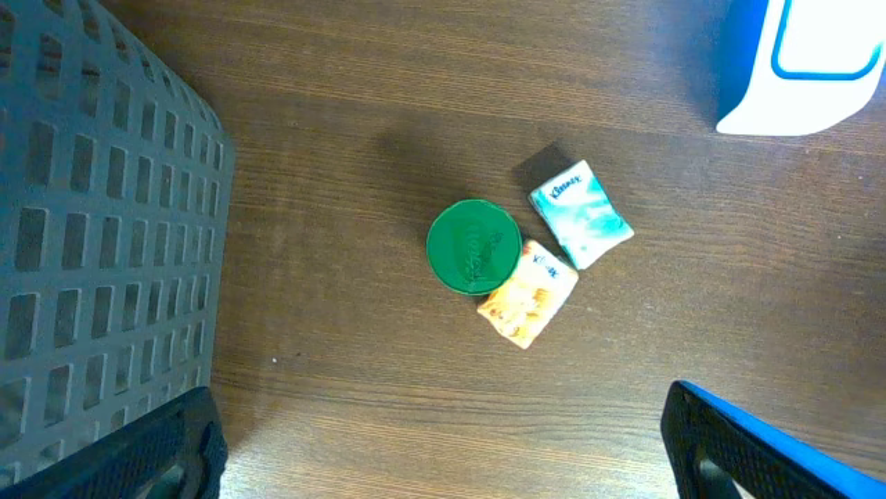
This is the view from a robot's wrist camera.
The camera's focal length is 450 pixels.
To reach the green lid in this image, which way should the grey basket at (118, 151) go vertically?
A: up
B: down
B
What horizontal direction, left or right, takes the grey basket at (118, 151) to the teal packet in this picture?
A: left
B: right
B
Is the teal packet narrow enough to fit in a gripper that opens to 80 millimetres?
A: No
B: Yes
B
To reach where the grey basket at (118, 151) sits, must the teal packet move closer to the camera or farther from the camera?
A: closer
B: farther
A
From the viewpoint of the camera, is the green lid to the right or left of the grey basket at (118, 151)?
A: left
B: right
B
